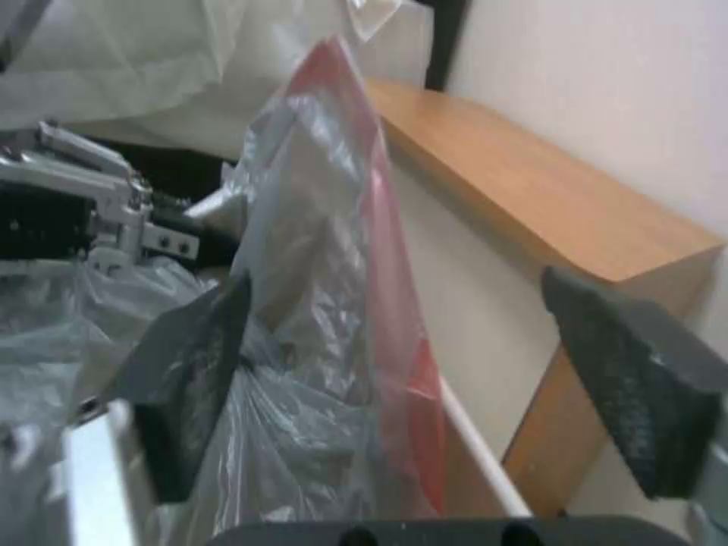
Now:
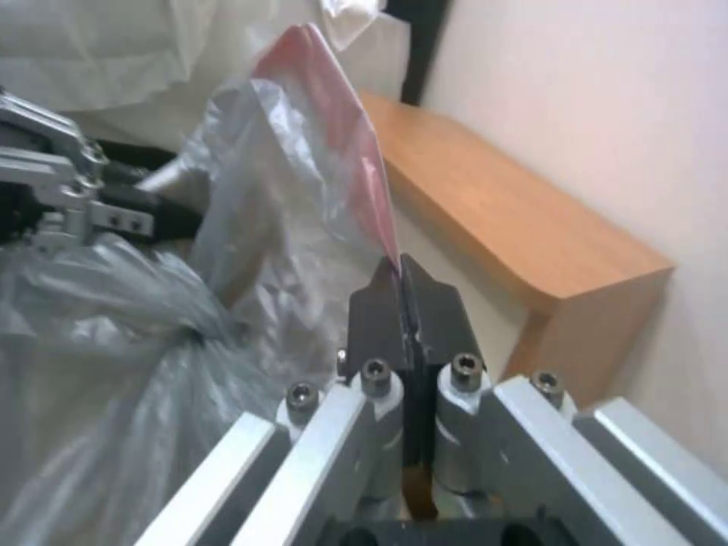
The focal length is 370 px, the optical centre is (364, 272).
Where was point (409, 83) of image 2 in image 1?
[433, 69]
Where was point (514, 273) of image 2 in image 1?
[566, 257]
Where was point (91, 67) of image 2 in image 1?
[129, 74]
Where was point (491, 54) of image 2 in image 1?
[519, 35]
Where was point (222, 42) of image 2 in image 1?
[251, 40]
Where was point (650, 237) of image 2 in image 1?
[696, 214]
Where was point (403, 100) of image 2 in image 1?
[427, 86]
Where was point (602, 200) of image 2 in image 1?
[642, 178]
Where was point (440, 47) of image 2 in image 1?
[465, 30]
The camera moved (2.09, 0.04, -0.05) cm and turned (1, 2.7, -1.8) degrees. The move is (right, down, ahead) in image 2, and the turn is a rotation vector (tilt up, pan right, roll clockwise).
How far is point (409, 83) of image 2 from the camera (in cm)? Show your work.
Match in image 1: (433, 69)
Lens distortion: small, but non-square pixels can throw off triangulation
Estimated depth ≈ 71.8 cm
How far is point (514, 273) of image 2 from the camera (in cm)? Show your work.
Match in image 1: (566, 257)
Lens distortion: small
With the camera's turn undone = (566, 257) rotated by (-1, -2.7, 1.8) degrees = (544, 270)
Parallax in x = 544 - 514 = 30 px
Pixels from centre = 544 - 364 = 180 px
Depth = (focal length × move right - pixels from centre × move ahead) / parallax = (370 × 2.09 - 180 × (-0.05)) / 30 = (773.3 - (-9)) / 30 = 782.3 / 30 = 26.1 cm
